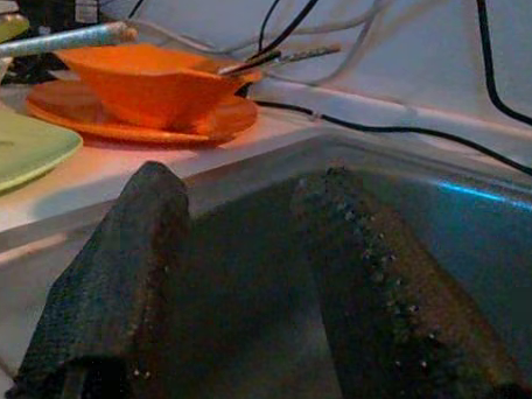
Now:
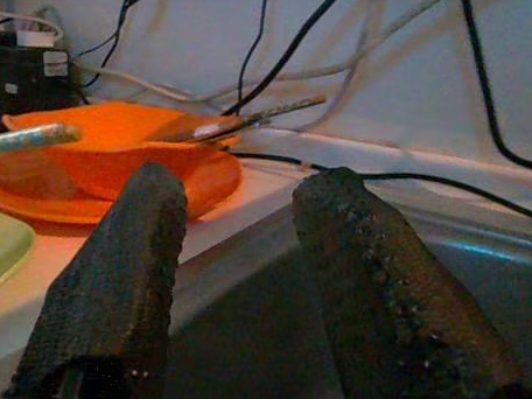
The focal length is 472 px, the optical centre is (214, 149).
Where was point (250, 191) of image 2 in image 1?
[264, 130]
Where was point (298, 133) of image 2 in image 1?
[311, 87]
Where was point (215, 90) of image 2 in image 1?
[236, 42]
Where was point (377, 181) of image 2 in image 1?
[381, 133]
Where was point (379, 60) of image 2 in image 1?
[393, 19]
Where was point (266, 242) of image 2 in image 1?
[277, 169]
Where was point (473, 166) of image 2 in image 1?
[470, 122]
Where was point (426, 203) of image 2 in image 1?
[424, 151]
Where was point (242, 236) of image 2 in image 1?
[255, 162]
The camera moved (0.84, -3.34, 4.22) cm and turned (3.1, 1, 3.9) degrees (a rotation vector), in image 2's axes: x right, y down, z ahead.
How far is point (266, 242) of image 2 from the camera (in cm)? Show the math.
In image 1: (277, 169)
Lens distortion: small
Without the rotation = (277, 169) rotated by (-3.1, -1, -3.9) degrees = (271, 191)
Parallax in y = 191 − 242 = -51 px
Pixels from centre = 191 − 149 = 42 px
Depth = (focal length × move down − pixels from centre × move ahead) ÷ parallax = (472 × (-3.34) − 42 × 4.22) ÷ (-51) = (-1576.48 − 177.24) ÷ (-51) = -1753.72 ÷ (-51) = 34.4 cm
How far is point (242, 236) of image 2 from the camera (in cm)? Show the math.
In image 1: (255, 162)
Lens distortion: small
Without the rotation = (255, 162) rotated by (-3.1, -1, -3.9) degrees = (248, 185)
Parallax in y = 185 − 236 = -51 px
Pixels from centre = 185 − 149 = 36 px
Depth = (focal length × move down − pixels from centre × move ahead) ÷ parallax = (472 × (-3.34) − 36 × 4.22) ÷ (-51) = (-1576.48 − 151.92) ÷ (-51) = -1728.4 ÷ (-51) = 33.9 cm
